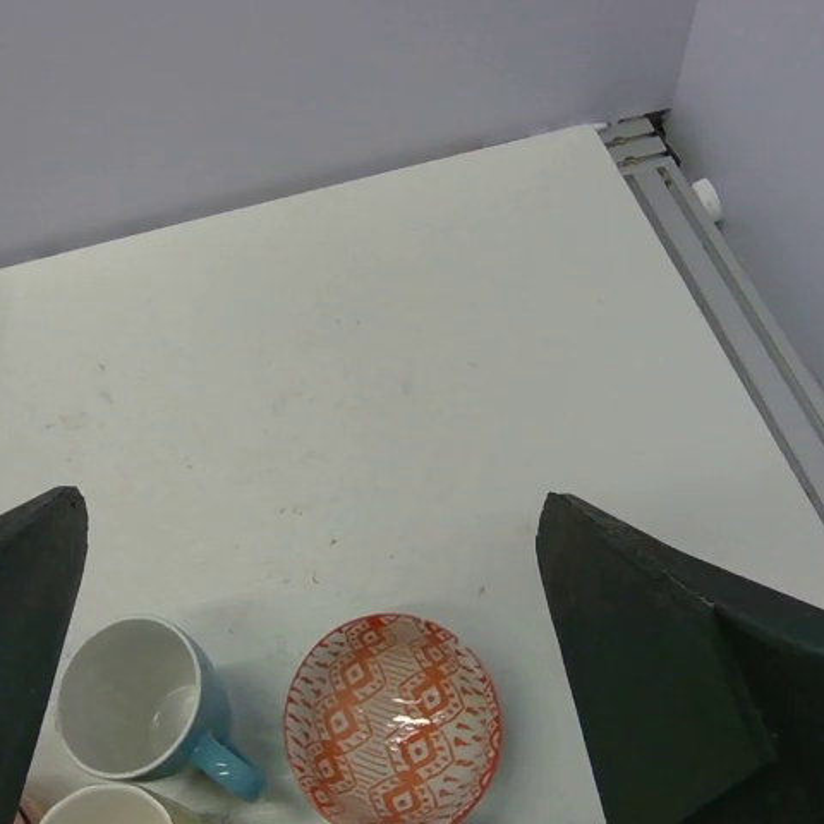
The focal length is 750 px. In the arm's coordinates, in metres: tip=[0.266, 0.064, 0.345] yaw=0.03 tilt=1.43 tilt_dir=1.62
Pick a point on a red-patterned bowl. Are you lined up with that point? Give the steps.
Red-patterned bowl: at (393, 721)
Where the gripper would land if it went straight down: (420, 746)
Offset right in the image ≈ -0.015 m
Offset up in the image ≈ 0.014 m
Image right, in the arm's axes = (cos(yaw), sin(yaw)) = (cos(0.03), sin(0.03)) = (1.000, 0.030)
Image up, in the arm's axes = (-sin(yaw), cos(yaw)) = (-0.030, 1.000)
Move = offset right · image right + offset up · image up = -0.015 · (1.000, 0.030) + 0.014 · (-0.030, 1.000) = (-0.015, 0.014) m
Goal = tip + move = (0.266, 0.064) + (-0.015, 0.014) = (0.251, 0.078) m
Distance to move = √((-0.015)² + 0.014²) = 0.021 m
Lined up (within 0.02 m)? 0.021 ≥ 0.02, so no
